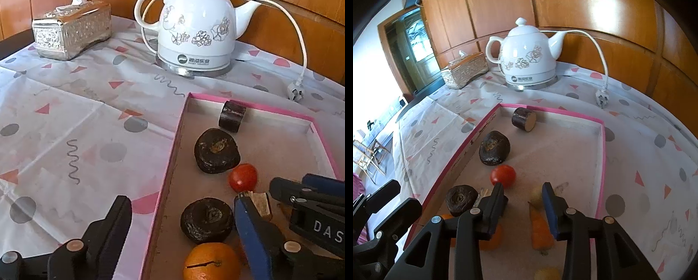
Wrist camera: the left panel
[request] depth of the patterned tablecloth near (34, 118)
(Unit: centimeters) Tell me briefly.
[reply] Approximately 28.9 centimetres.
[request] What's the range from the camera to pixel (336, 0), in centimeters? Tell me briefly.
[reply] That's 33.0 centimetres.
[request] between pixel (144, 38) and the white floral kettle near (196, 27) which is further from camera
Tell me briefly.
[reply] Pixel (144, 38) is further away.
